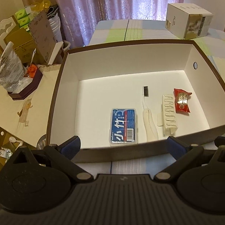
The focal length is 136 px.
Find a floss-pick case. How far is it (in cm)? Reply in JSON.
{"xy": [123, 125], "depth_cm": 28.3}
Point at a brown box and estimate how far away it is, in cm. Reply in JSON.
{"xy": [215, 75], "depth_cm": 25.2}
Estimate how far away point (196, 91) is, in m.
0.349
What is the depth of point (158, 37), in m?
0.516
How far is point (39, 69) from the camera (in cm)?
88.0
